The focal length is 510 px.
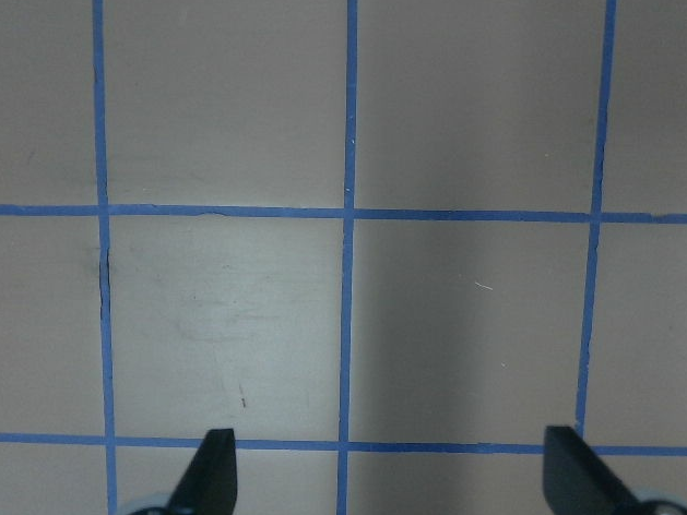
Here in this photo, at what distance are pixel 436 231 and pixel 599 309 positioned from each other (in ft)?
0.594

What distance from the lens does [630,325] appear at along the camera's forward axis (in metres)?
0.502

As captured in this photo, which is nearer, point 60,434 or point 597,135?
point 597,135

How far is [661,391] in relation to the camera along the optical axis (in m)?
0.509

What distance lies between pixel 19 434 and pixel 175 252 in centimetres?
25.6

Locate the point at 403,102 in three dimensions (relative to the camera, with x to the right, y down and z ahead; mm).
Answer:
(58, -149, 483)

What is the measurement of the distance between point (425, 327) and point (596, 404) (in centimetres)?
19.3

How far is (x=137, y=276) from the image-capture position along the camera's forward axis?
0.506 metres

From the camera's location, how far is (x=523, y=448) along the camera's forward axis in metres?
0.518

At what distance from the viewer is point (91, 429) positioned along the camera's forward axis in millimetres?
525

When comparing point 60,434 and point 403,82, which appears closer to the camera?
point 403,82

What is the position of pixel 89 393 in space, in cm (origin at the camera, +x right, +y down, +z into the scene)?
(-26.1, 13.9, 52.0)

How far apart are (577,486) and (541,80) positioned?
44.1 cm

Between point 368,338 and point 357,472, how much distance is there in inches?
5.64

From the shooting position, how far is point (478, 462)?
52.1 centimetres

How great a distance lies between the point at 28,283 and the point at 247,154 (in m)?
0.256

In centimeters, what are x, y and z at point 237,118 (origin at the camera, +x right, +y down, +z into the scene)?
(-10.2, -13.4, 48.7)

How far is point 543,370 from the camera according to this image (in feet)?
1.670

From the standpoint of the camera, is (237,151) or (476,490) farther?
(476,490)

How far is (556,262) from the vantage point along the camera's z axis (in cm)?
49.7

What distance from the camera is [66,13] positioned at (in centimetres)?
47.9
